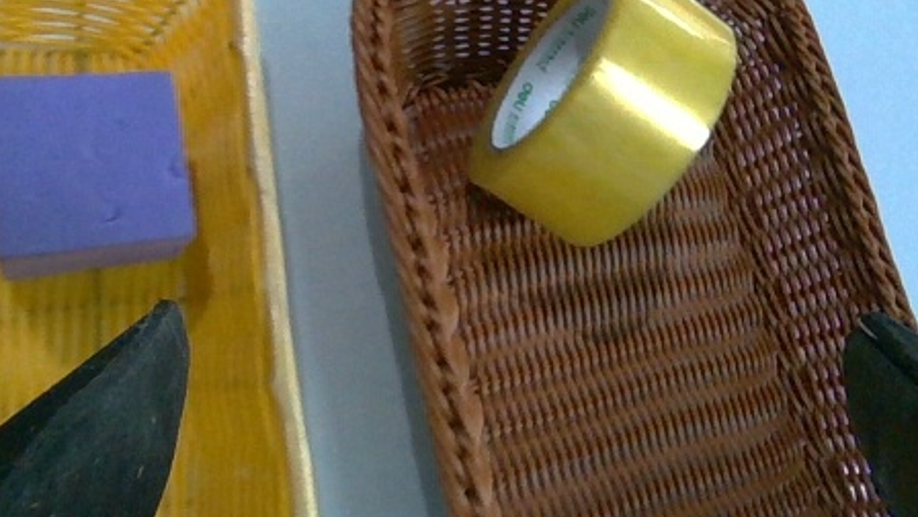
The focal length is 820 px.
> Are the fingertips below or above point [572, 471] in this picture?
above
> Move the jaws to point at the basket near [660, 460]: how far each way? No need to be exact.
right: 10 cm and down: 23 cm
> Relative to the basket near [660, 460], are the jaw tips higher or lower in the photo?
higher
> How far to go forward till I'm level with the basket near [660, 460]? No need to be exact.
18 cm
